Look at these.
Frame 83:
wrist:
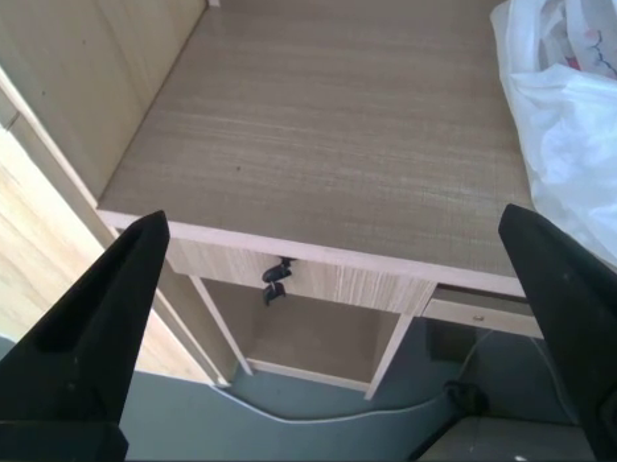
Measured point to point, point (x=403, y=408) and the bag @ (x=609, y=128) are 81.4 cm apart.
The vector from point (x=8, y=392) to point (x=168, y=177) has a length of 35.8 cm.
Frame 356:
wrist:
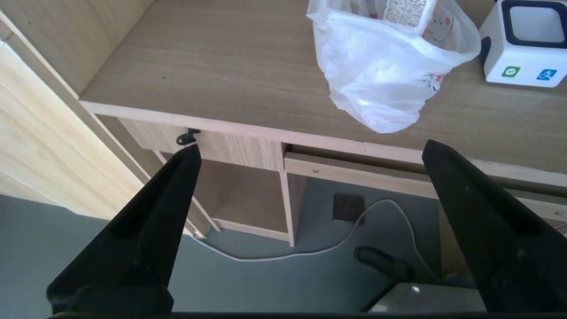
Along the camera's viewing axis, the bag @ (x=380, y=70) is 33.8 cm out.
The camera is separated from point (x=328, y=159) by 49.3 cm.
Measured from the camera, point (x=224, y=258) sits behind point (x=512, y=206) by 94.4 cm.
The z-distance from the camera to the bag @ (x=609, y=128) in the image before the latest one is 31.2 cm.
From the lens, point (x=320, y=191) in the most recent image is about 113.7 cm away.
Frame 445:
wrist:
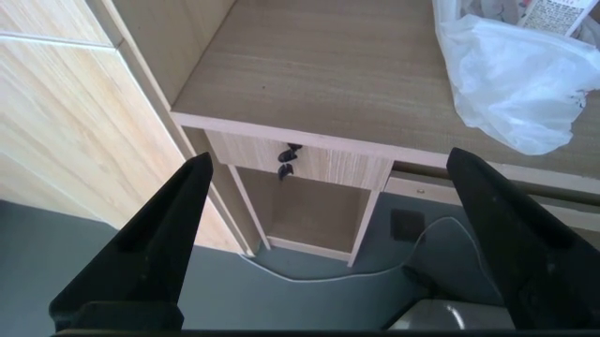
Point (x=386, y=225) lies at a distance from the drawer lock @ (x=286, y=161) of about 74.0 cm.
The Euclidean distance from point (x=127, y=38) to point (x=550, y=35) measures 45.3 cm.
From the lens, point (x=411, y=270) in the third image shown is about 100.9 cm away.
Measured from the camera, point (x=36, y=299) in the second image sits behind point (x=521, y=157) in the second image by 62.9 cm.
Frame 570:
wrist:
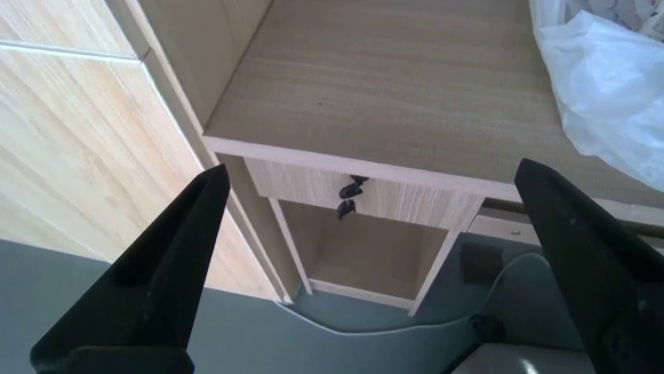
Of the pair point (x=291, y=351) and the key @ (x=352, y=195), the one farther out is point (x=291, y=351).
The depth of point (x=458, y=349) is 95.0 cm.
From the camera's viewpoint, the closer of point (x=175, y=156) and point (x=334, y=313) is point (x=175, y=156).
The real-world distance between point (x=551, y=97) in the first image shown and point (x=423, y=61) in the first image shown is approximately 19.4 cm.
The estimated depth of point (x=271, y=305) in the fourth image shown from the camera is 103.2 cm.
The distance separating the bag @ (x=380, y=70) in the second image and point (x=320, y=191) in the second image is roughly 82.8 cm.
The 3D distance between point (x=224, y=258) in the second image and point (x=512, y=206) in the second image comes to 103.6 cm.
